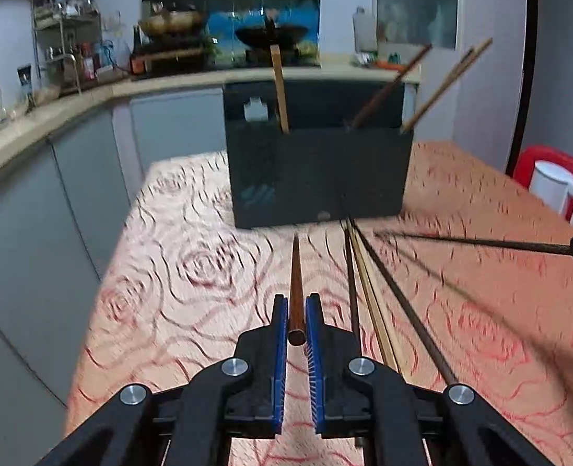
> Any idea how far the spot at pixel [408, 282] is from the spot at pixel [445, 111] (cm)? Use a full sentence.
The distance from the spot at pixel [408, 282] to the spot at pixel [445, 111] is 94.3 cm.
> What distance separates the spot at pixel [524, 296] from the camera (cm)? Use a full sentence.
The depth of the spot at pixel [524, 296] is 26.3 cm.
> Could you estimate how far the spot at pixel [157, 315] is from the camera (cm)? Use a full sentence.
Seen from the camera, the spot at pixel [157, 315] lies at a depth of 26.5 cm.
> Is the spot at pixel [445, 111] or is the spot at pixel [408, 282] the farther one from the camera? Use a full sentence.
Between the spot at pixel [445, 111] and the spot at pixel [408, 282], the greater distance from the camera belongs to the spot at pixel [445, 111].
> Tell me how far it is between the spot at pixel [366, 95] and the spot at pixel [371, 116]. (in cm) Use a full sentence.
The distance from the spot at pixel [366, 95] to the spot at pixel [371, 116] is 2.6 cm.
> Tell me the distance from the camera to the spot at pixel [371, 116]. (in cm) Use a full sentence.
The camera's distance to the spot at pixel [371, 116] comes out to 35.8 cm.
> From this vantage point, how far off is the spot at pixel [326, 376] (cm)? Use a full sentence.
From where the picture was taken, the spot at pixel [326, 376] is about 8.0 cm away.
